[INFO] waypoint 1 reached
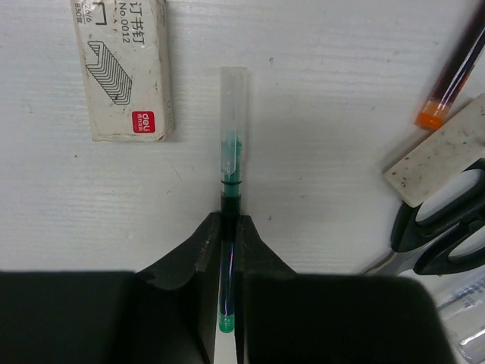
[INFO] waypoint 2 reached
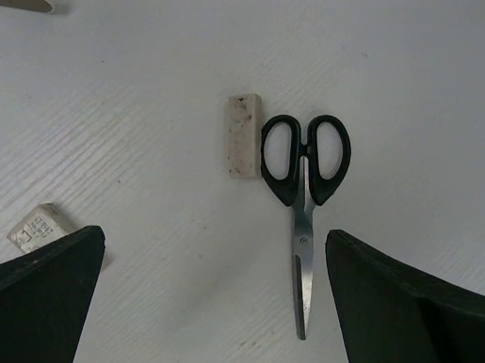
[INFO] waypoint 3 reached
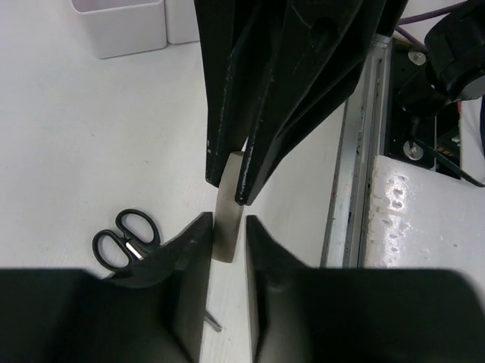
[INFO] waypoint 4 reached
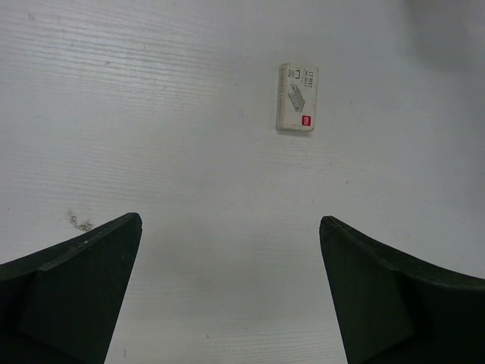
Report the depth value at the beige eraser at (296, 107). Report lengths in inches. 9.7
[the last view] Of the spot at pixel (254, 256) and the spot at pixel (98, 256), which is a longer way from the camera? spot at pixel (254, 256)
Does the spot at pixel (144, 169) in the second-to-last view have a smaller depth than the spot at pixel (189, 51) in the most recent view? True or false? false
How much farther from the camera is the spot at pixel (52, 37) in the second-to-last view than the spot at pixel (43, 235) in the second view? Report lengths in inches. 5.4
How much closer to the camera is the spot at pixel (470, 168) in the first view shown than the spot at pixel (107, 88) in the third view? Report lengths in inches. 8.4
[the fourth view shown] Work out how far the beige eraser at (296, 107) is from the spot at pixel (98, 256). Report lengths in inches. 7.7
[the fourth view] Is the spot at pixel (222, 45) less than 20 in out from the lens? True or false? true
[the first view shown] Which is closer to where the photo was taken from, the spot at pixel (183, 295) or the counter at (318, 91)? spot at pixel (183, 295)
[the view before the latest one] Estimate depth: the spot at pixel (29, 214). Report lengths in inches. 11.7
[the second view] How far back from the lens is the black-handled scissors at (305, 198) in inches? 10.1
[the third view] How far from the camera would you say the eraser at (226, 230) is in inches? 5.6
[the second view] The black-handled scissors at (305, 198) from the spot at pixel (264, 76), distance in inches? 3.5
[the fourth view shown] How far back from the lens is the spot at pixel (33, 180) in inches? 8.8
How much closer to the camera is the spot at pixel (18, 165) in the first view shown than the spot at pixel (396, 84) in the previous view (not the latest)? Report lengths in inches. 11.2
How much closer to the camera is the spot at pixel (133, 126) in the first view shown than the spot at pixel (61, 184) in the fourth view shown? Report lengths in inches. 4.5
